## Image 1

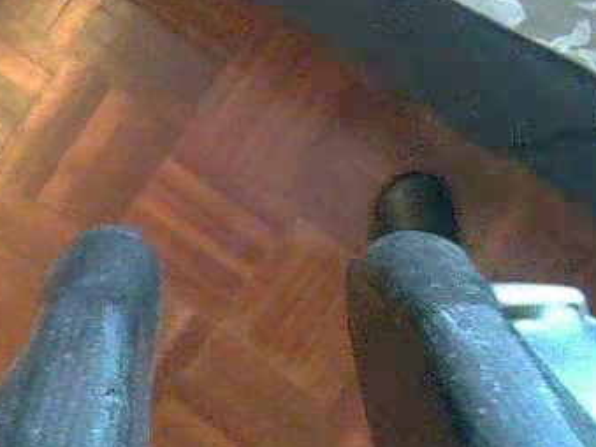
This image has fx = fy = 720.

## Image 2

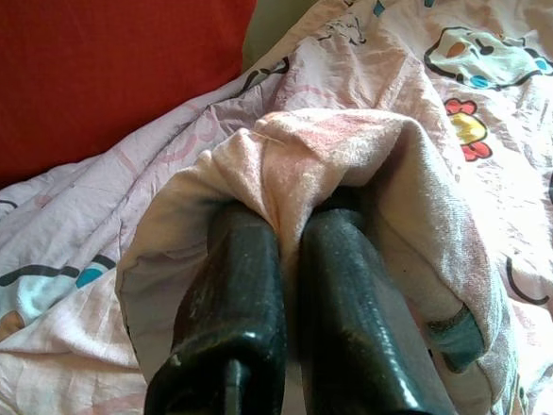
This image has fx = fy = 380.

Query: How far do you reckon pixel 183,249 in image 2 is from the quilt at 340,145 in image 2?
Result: About 0.054 metres apart.
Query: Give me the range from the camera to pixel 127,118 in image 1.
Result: 0.627 metres or so.
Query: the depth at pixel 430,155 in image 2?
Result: Approximately 0.090 metres.
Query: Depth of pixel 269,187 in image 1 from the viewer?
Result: The depth is 0.635 metres.
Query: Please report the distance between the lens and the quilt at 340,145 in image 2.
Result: 0.084 metres.
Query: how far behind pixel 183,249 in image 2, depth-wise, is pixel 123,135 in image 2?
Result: It's 0.407 metres deeper.
